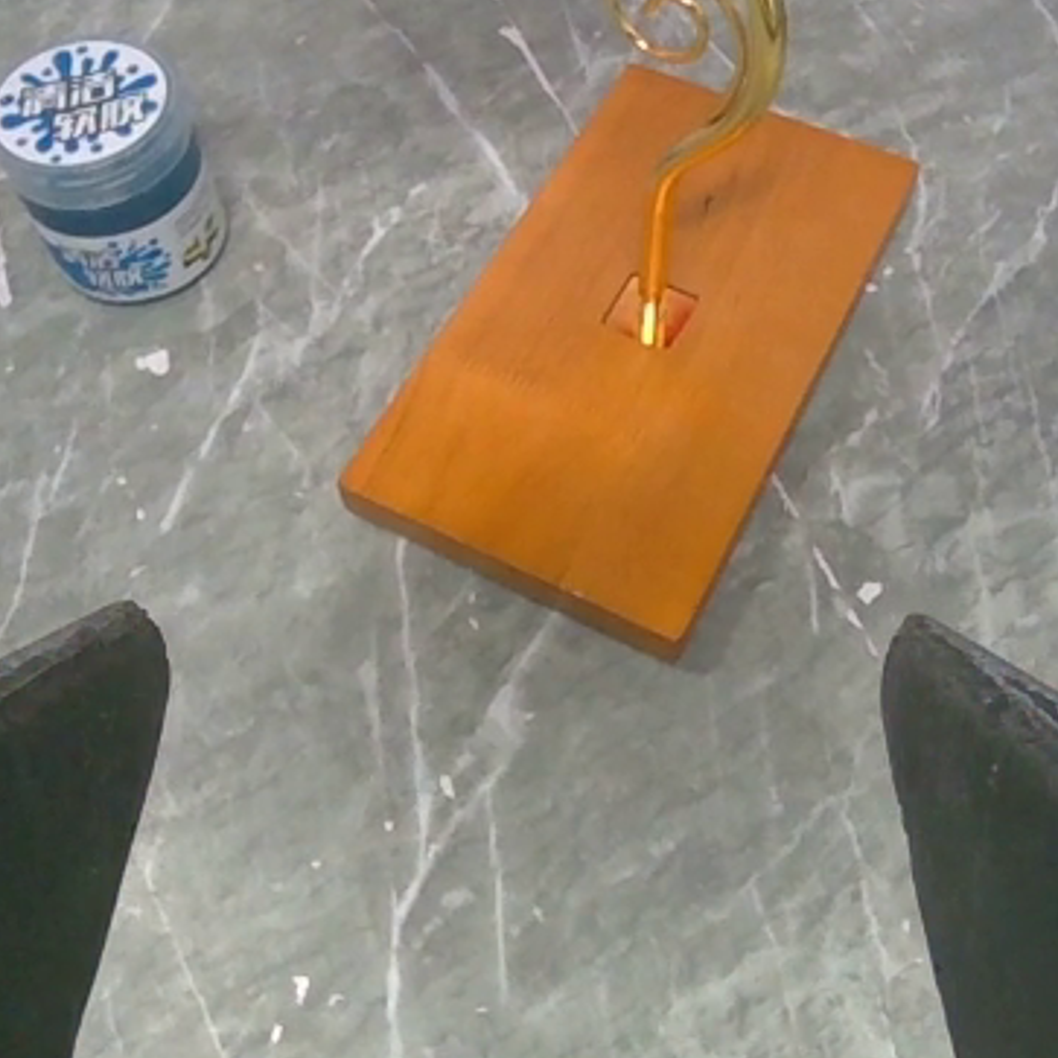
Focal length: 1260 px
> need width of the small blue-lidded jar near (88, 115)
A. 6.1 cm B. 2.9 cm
A.
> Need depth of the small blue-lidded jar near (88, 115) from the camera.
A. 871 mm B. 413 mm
B.
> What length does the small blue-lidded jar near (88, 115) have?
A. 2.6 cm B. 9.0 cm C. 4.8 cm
B.
